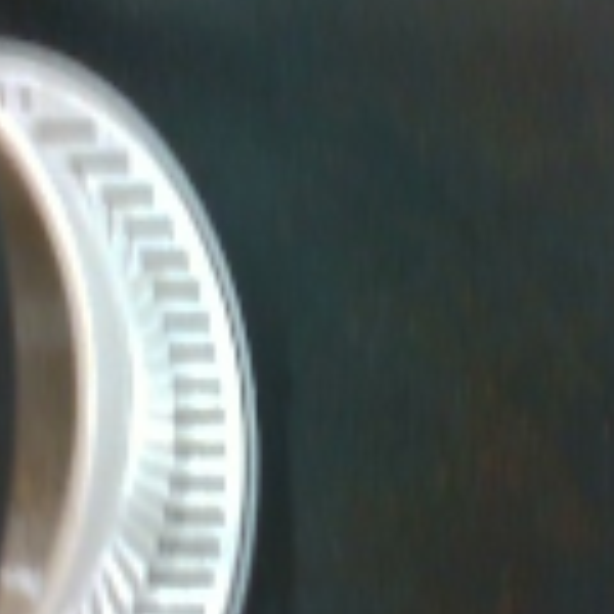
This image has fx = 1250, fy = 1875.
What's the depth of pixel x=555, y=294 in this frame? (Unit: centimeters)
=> I'd estimate 36.3 cm.
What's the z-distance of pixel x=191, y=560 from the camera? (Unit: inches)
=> Its depth is about 13.3 in.
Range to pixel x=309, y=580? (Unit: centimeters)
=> The camera is 35.8 cm from pixel x=309, y=580.
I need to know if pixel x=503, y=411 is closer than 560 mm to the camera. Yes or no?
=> yes
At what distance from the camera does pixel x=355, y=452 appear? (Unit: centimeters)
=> Its depth is about 36.1 cm.
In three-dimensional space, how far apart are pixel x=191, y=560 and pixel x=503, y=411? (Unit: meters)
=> Around 0.094 m.
